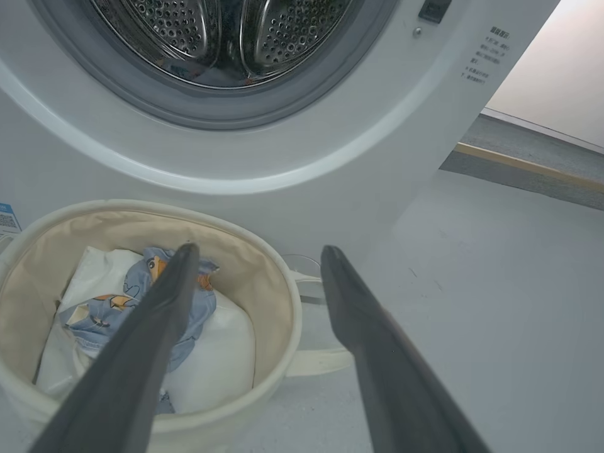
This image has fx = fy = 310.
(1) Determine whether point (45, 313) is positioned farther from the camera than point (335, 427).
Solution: No
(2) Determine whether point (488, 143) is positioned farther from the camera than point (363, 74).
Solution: Yes
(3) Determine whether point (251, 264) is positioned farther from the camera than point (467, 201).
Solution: No
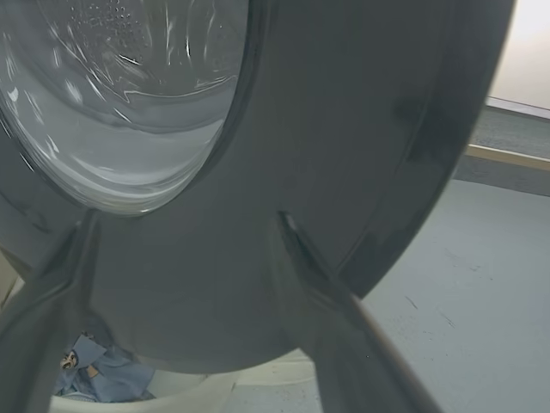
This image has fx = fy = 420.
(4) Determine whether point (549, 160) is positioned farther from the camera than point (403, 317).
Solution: Yes
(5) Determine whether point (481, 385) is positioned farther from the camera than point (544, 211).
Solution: No
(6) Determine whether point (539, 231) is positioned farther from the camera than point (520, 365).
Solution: Yes
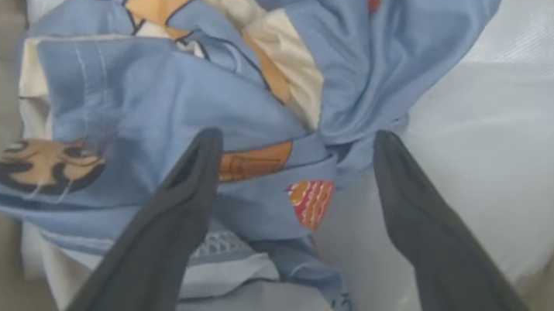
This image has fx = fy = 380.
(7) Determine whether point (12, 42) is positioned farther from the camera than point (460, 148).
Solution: Yes
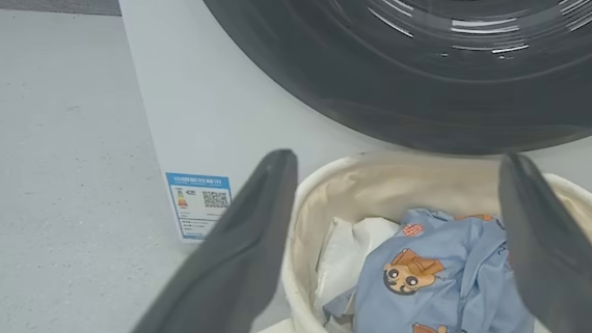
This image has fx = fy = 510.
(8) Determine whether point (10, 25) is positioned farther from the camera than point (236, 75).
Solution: Yes
